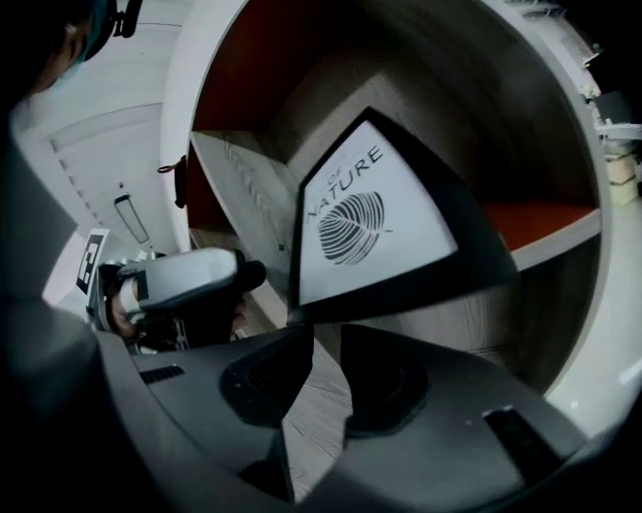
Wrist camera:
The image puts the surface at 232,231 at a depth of 0.43 metres.
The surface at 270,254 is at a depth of 0.17 metres.
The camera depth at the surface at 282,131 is 0.21 metres.
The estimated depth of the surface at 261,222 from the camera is 0.18 metres.
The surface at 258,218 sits 0.17 metres from the camera.
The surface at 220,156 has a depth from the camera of 0.16 metres.
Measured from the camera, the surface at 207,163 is 0.14 metres away.
